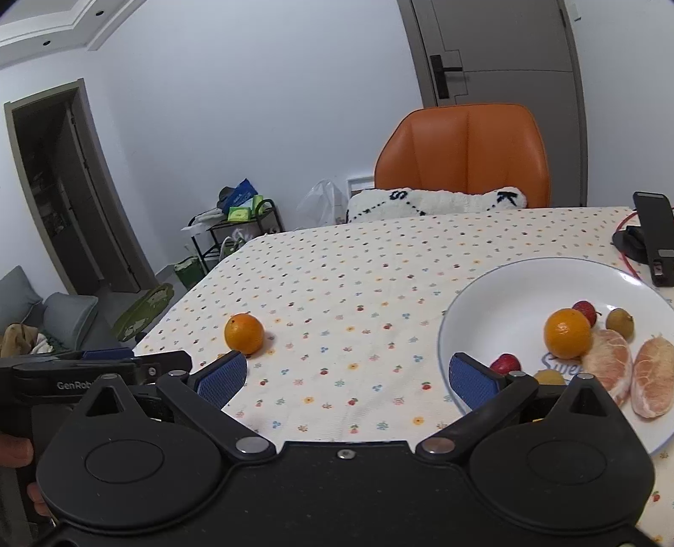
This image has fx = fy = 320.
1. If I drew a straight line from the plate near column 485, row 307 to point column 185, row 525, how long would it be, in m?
~0.252 m.
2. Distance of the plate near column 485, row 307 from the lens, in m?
~0.239 m.
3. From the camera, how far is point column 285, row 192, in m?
~1.914 m.
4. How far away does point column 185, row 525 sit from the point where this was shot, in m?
~0.033 m.
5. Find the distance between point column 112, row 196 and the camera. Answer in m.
~2.075 m.
